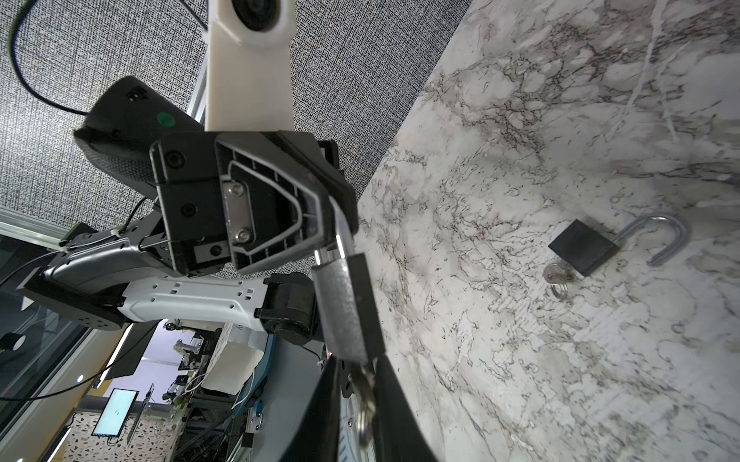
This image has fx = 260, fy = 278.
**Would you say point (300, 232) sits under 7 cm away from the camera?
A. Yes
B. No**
B

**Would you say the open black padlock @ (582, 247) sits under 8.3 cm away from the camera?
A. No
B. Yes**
A

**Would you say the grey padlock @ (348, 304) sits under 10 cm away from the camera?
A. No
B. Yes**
B

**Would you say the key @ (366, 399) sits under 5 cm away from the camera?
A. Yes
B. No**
B

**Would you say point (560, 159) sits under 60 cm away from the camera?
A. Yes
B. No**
A

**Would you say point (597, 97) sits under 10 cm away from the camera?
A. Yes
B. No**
B

